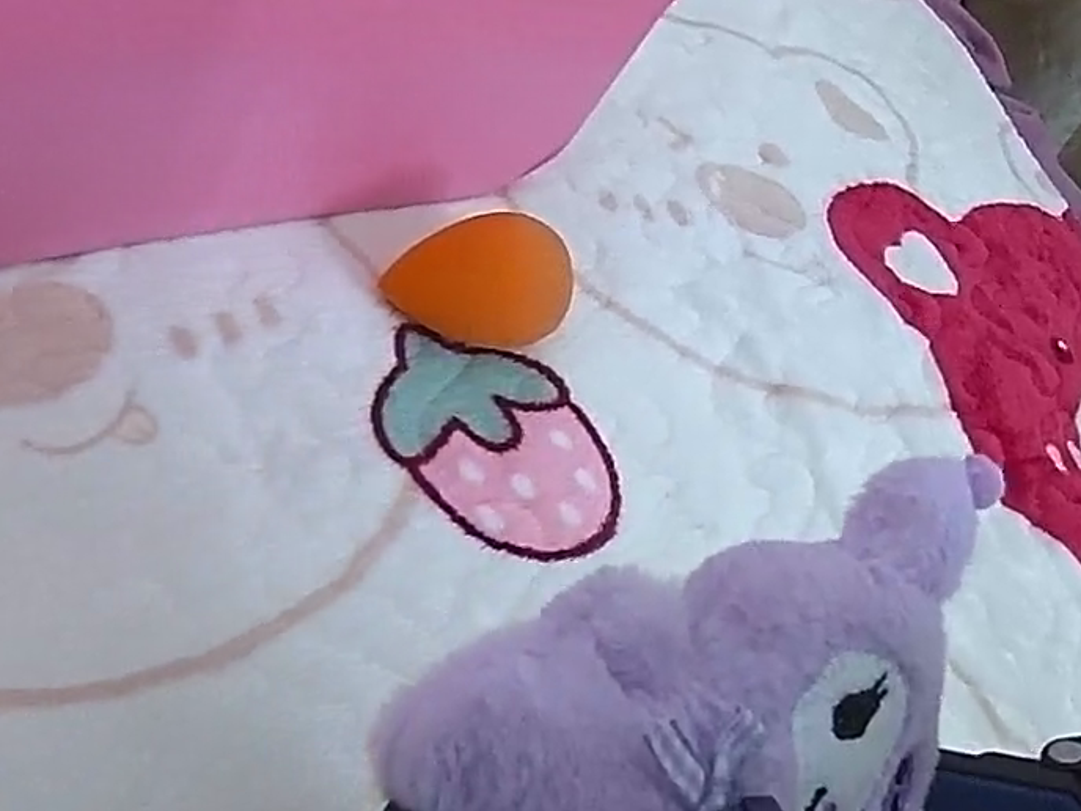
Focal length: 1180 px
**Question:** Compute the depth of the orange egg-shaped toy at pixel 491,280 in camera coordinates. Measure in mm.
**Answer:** around 317 mm

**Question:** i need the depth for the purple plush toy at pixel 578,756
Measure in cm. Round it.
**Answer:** around 15 cm

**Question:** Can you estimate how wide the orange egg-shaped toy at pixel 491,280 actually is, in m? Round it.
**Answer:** around 0.04 m

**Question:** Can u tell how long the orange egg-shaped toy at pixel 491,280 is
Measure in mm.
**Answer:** around 55 mm

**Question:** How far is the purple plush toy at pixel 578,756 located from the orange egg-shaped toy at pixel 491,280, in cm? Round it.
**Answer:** around 20 cm

